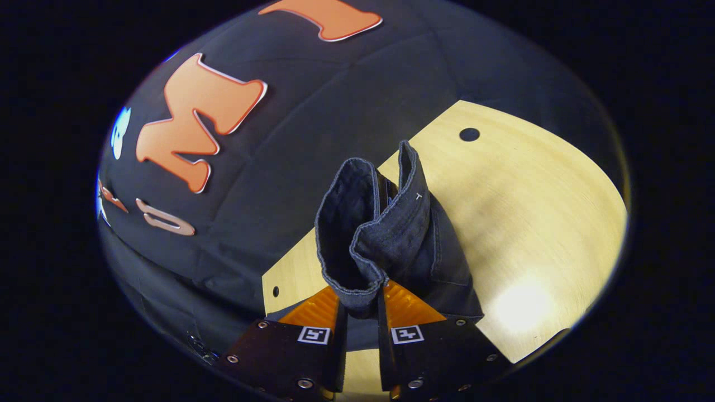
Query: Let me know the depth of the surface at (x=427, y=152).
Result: 17.9 inches.
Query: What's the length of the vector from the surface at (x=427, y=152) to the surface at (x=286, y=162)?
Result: 14.6 inches.
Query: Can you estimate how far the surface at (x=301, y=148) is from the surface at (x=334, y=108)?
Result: 5.1 inches.
